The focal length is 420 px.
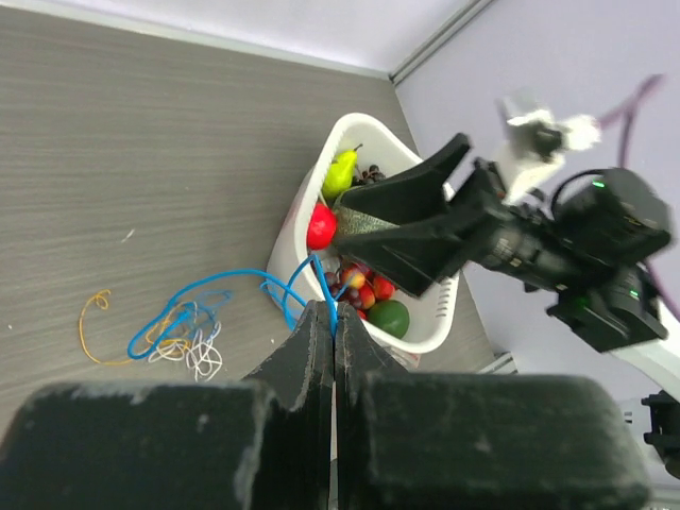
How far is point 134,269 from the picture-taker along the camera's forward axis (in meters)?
0.523

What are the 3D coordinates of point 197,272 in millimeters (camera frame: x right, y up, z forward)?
(-197, -21, 570)

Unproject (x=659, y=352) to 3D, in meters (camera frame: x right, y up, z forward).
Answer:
(0.280, -0.083, 0.362)

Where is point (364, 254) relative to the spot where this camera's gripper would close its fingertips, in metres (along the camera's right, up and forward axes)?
(0.022, 0.020, 0.174)

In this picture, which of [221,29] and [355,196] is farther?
[221,29]

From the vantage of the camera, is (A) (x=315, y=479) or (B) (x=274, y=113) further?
(B) (x=274, y=113)

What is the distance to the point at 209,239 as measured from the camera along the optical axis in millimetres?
598

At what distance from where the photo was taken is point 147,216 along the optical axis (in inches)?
21.79

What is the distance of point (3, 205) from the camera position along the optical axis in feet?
1.509

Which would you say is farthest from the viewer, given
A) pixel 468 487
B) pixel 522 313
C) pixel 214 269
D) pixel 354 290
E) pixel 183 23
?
pixel 522 313

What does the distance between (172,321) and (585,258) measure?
1.519 feet

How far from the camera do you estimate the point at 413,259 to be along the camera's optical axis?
1.049 ft

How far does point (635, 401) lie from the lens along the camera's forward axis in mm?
508

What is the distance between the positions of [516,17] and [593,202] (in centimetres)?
70.8

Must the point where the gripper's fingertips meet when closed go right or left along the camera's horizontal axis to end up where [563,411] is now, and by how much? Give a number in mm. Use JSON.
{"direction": "right", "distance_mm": 21}

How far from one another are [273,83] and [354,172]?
0.758ft

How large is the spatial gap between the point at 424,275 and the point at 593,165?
0.615 metres

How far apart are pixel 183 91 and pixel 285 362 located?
671mm

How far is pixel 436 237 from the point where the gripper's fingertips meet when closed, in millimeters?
165

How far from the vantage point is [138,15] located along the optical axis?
0.638 meters

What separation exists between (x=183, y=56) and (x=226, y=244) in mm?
325

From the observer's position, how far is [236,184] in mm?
655

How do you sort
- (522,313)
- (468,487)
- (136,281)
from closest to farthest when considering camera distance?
(468,487) < (136,281) < (522,313)

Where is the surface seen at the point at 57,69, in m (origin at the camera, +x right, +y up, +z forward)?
(-0.374, 0.248, 0.544)

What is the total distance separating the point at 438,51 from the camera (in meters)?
0.968

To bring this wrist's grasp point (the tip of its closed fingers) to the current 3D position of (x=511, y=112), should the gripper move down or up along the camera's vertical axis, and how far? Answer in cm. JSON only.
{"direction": "up", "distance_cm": 11.7}

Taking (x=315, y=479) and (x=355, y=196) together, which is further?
(x=355, y=196)
